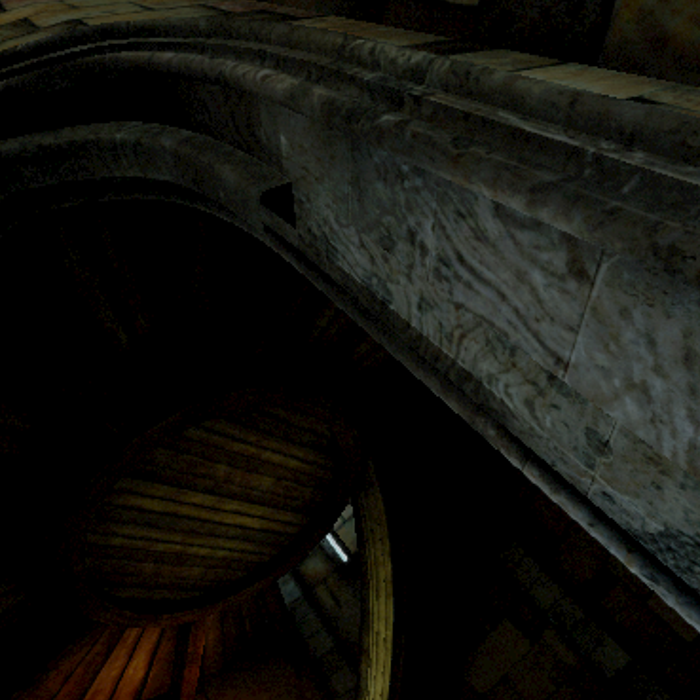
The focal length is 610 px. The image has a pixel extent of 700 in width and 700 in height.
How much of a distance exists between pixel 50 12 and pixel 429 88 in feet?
9.48

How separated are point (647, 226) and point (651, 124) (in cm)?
25

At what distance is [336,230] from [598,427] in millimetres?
952

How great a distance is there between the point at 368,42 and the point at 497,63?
536 millimetres

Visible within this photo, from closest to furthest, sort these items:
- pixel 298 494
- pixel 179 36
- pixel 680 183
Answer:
pixel 680 183, pixel 179 36, pixel 298 494

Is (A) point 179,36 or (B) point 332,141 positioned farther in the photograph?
(A) point 179,36

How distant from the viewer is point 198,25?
2220mm

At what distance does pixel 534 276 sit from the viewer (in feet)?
3.94

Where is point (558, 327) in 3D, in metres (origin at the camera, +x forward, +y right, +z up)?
(1.19, 0.39, 0.03)

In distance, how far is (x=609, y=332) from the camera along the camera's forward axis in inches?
43.0

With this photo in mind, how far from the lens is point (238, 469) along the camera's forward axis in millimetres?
6592

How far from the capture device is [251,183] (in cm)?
196

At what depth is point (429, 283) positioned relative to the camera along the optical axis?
1511 millimetres

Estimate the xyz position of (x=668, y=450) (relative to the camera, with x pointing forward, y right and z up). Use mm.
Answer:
(1064, 549, -182)

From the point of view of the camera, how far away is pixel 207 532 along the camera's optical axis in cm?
687

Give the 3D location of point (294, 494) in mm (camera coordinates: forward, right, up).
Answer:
(7428, -698, -1849)

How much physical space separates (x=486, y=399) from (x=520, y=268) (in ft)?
1.22

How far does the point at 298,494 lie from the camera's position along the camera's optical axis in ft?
24.5

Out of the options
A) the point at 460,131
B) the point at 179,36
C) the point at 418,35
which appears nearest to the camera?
the point at 460,131

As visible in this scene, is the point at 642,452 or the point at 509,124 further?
the point at 509,124

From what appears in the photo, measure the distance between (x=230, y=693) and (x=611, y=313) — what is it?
1004 centimetres

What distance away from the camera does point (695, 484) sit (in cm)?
104

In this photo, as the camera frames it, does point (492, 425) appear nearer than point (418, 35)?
Yes
